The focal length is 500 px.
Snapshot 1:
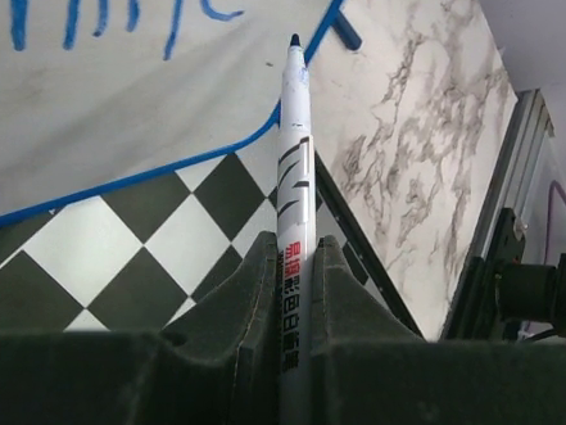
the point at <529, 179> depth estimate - 66 centimeters
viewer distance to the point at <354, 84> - 38 centimeters
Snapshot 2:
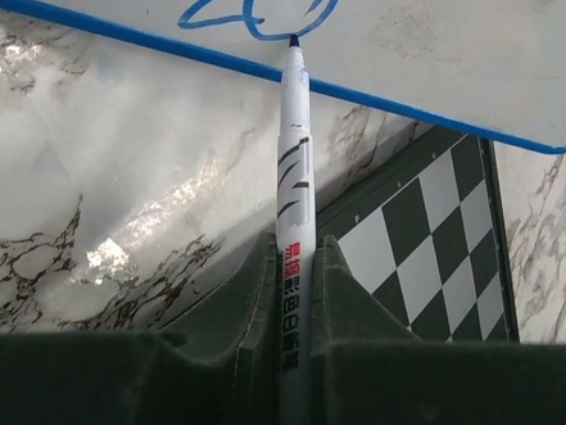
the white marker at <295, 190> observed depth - 13 centimeters
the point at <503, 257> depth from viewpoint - 34 centimeters
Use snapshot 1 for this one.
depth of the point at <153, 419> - 4 centimeters
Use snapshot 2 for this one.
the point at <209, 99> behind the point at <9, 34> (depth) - 5 centimeters
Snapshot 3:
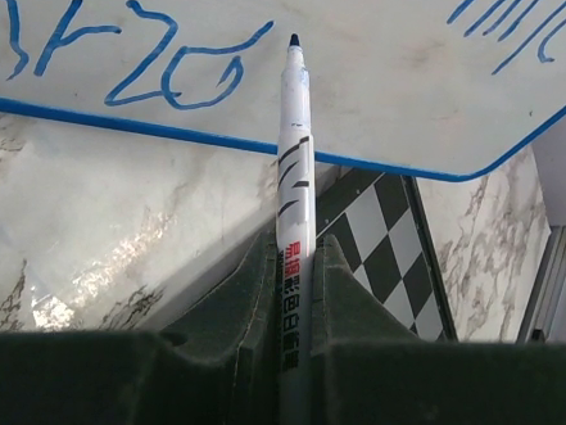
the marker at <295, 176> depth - 13 centimeters
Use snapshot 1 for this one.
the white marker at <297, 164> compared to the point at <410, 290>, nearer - the white marker at <297, 164>
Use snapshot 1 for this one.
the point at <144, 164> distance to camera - 21 centimeters
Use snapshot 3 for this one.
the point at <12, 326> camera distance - 18 centimeters
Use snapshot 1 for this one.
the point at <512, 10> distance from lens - 59 centimeters
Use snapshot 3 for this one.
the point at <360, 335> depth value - 7 centimeters
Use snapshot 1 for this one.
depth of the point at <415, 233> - 44 centimeters
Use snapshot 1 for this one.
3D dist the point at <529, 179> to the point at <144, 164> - 60 centimeters
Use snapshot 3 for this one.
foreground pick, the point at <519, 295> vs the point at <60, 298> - the point at <60, 298>
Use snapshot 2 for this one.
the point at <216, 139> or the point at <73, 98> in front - the point at <73, 98>
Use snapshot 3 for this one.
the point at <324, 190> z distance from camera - 30 centimeters
